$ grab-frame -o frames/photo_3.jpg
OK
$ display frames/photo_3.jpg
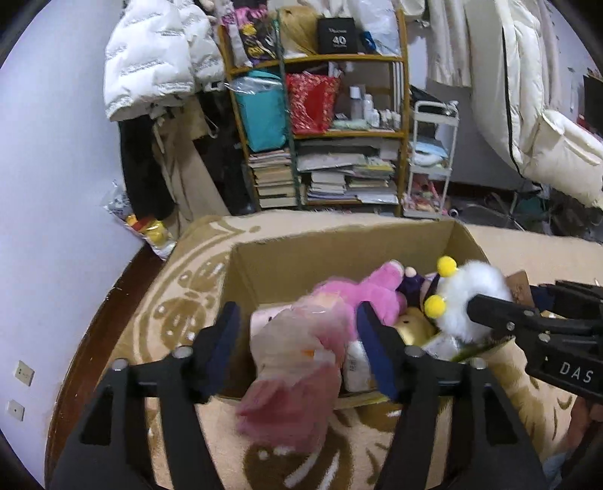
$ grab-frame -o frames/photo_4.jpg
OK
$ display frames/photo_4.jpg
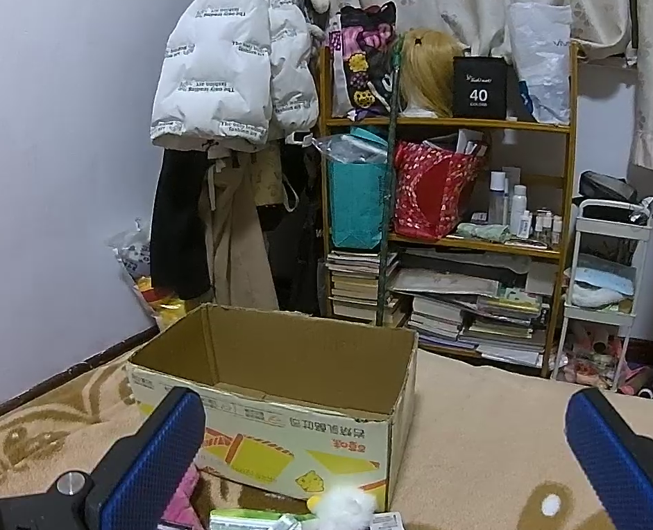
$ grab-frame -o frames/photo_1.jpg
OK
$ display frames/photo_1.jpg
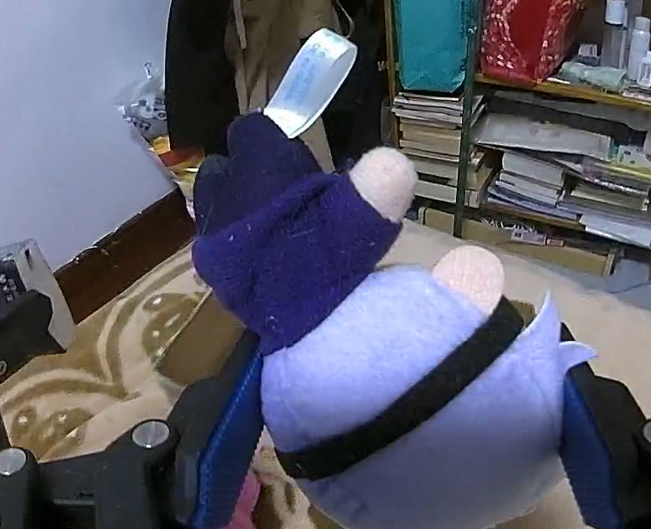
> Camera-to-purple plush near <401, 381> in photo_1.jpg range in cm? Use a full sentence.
The purple plush near <401, 381> in photo_1.jpg appears at a camera distance of 8.8 centimeters.
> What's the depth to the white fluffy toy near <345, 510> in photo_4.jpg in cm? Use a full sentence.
Seen from the camera, the white fluffy toy near <345, 510> in photo_4.jpg lies at a depth of 28.8 centimeters.
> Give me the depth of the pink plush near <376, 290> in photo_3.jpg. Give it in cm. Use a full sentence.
From where the picture was taken, the pink plush near <376, 290> in photo_3.jpg is about 20.6 centimeters away.
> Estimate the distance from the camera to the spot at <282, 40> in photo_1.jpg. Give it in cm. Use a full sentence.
The depth of the spot at <282, 40> in photo_1.jpg is 109.9 centimeters.
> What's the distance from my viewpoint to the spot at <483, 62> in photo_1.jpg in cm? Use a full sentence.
From the lens, the spot at <483, 62> in photo_1.jpg is about 97.4 centimeters away.
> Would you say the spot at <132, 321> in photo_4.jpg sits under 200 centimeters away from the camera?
Yes
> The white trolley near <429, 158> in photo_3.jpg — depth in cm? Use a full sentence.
The range from the camera to the white trolley near <429, 158> in photo_3.jpg is 81.2 centimeters.
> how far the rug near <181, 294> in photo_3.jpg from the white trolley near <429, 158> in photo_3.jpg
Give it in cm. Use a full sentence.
Measured in 3D, the distance from the rug near <181, 294> in photo_3.jpg to the white trolley near <429, 158> in photo_3.jpg is 98.2 centimeters.
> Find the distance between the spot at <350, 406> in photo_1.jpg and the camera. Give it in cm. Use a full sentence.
Judging by eye, the spot at <350, 406> in photo_1.jpg is 9.0 centimeters from the camera.
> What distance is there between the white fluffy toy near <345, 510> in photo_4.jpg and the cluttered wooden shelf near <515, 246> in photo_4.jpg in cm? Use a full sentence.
The white fluffy toy near <345, 510> in photo_4.jpg and the cluttered wooden shelf near <515, 246> in photo_4.jpg are 91.9 centimeters apart.
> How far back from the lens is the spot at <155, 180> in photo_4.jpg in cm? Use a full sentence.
From where the picture was taken, the spot at <155, 180> in photo_4.jpg is about 138.2 centimeters away.
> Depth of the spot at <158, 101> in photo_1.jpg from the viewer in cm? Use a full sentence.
The estimated depth of the spot at <158, 101> in photo_1.jpg from the camera is 118.6 centimeters.
